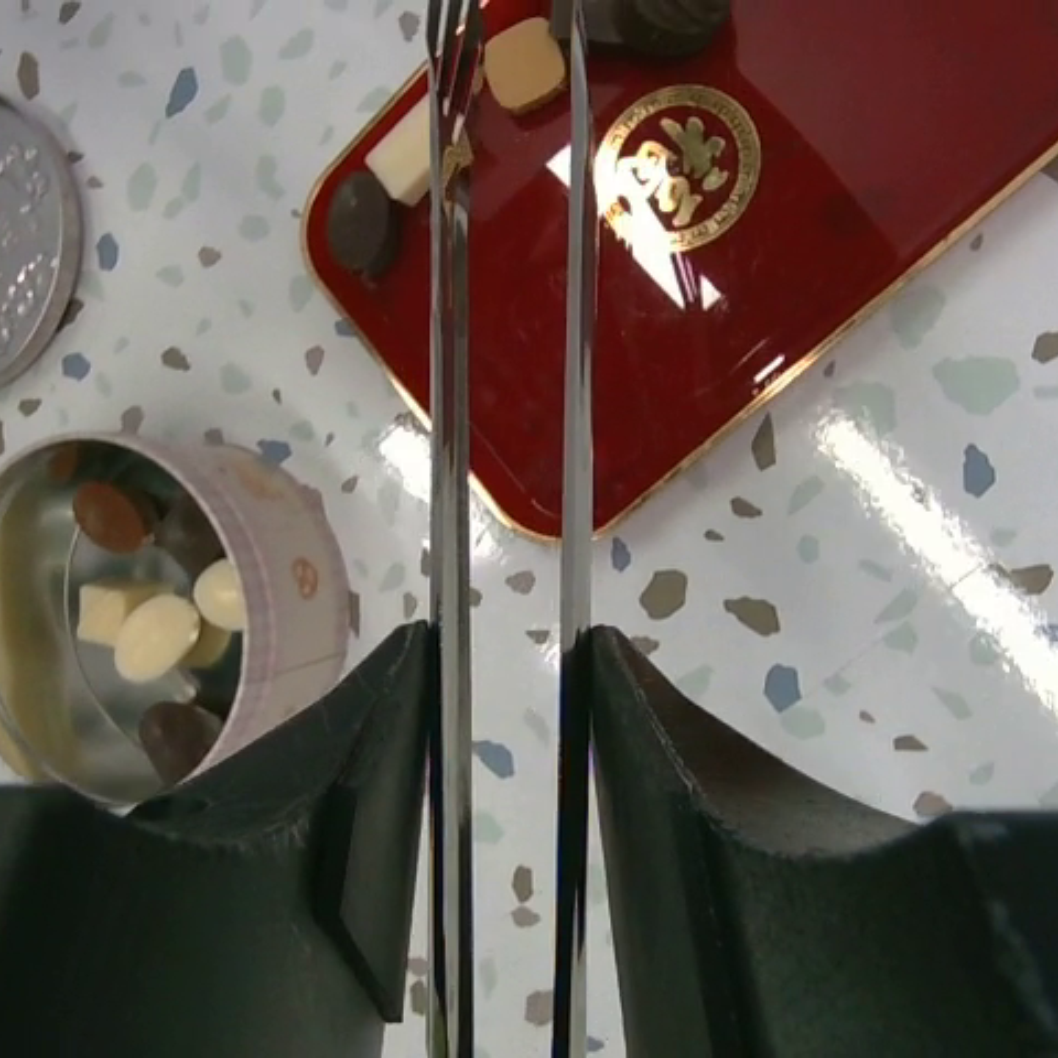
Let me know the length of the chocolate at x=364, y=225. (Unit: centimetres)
I'd put the chocolate at x=364, y=225 at 3.8cm.
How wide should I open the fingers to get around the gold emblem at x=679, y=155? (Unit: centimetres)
The gold emblem at x=679, y=155: about 5.5cm.
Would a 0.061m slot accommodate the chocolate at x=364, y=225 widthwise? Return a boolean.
True
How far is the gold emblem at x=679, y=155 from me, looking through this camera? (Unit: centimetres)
Somewhere near 29.1cm.
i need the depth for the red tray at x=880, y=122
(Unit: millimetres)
Around 272mm.
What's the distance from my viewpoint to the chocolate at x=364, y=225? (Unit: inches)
Approximately 12.1in.
